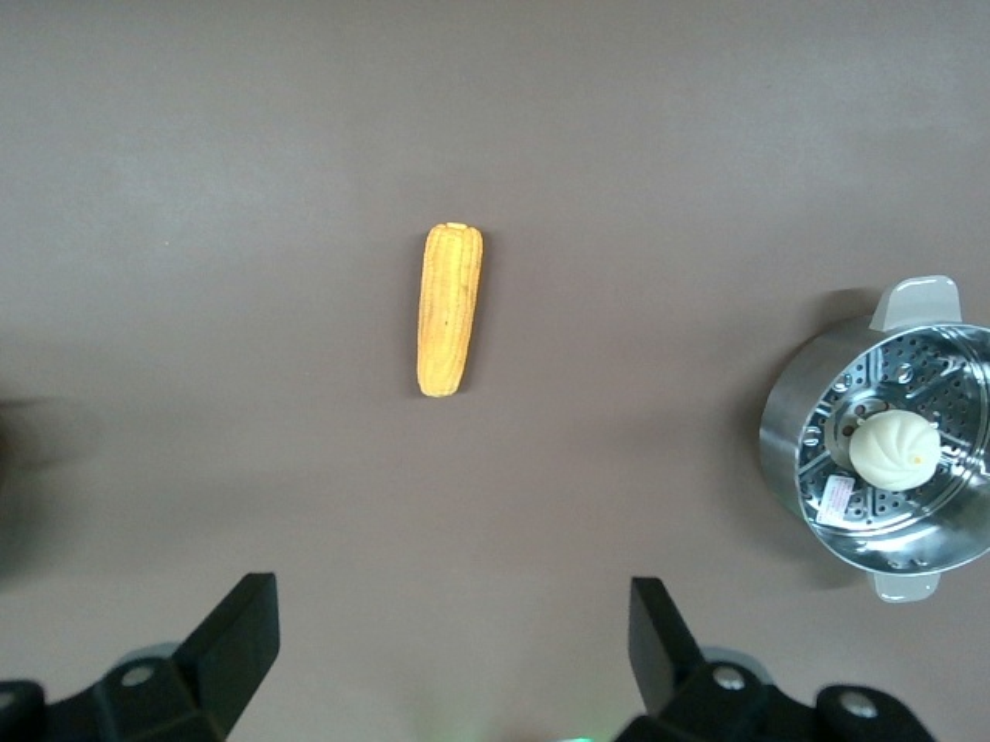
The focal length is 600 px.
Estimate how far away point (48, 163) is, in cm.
53.0
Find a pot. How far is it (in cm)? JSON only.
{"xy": [913, 359], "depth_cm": 57.5}
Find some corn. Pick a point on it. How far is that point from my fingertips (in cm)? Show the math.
Where the fingertips would meet: pixel (459, 591), depth ≈ 16.4 cm
Corn: pixel (452, 258), depth ≈ 51.1 cm
Forward = object depth - fingertip depth = 51.1 - 16.4 = 34.7 cm
Right of the fingertips ≈ -2.9 cm
Down from the fingertips ≈ -15.7 cm
Straight-line distance = sqrt(forward^2 + right^2 + down^2) = sqrt(34.7^2 + (-2.9)^2 + (-15.7)^2) = 38.2 cm
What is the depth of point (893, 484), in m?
0.567
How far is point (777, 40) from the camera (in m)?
0.519
